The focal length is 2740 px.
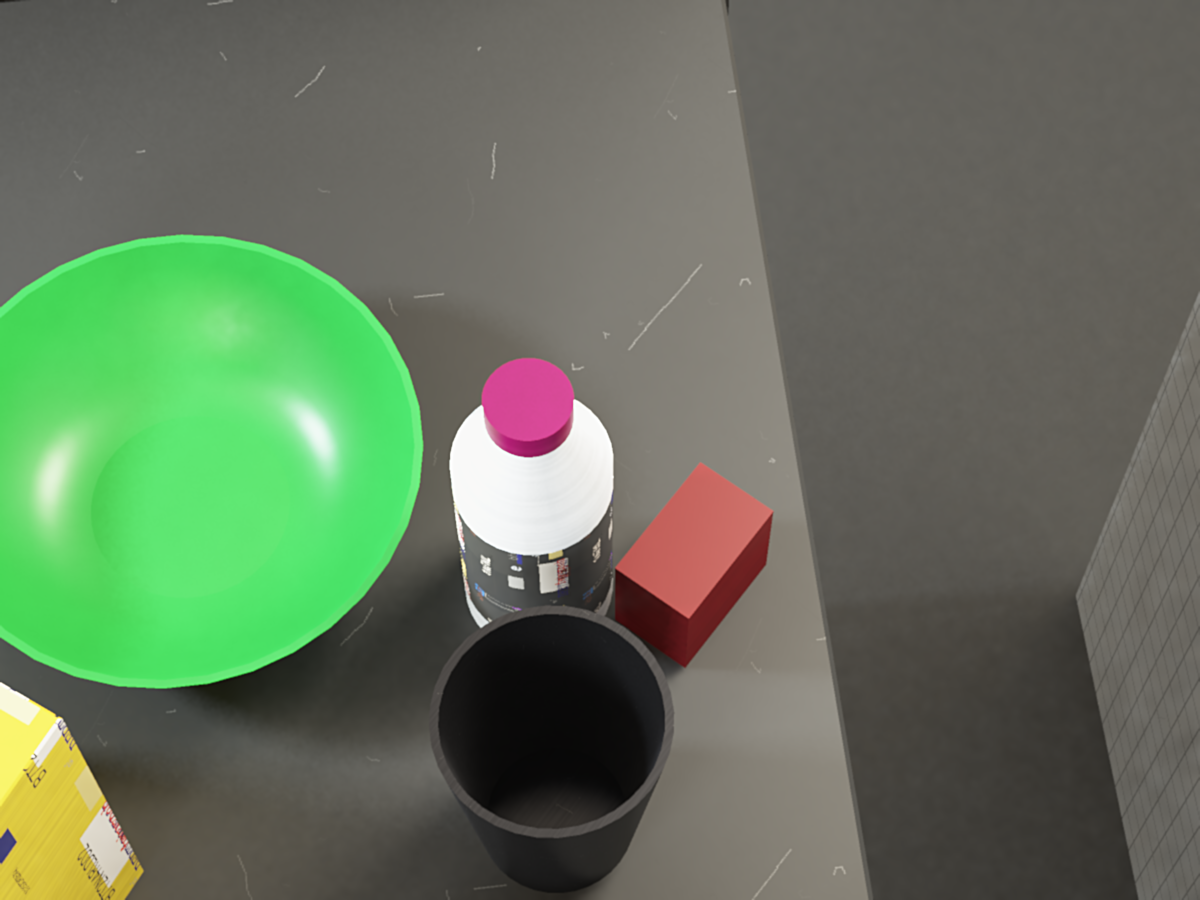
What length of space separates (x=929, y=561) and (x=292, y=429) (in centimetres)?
97.9

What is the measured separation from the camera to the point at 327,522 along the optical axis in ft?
3.396

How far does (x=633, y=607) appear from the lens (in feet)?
3.289

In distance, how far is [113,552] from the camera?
1.035 m

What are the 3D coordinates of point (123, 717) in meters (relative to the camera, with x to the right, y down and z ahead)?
(-0.176, 0.099, 1.011)

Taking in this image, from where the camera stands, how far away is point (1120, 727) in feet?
6.091

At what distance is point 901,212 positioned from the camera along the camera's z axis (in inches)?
82.16

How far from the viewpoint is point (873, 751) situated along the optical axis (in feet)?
6.243

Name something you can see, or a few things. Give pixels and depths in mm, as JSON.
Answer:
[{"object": "cup", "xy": [552, 741], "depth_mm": 996}, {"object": "bottle", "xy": [533, 496], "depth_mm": 910}]

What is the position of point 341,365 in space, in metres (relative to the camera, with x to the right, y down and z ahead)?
(-0.098, -0.032, 1.043)

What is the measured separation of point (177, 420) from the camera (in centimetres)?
105.8

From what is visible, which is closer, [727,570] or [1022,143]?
[727,570]

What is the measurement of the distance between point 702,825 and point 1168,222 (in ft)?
3.936

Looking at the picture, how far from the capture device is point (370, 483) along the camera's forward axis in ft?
3.374

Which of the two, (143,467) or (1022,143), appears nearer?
(143,467)

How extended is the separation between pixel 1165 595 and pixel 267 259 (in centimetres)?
82.8

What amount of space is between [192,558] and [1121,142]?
1.245 metres

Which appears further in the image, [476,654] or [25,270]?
[25,270]
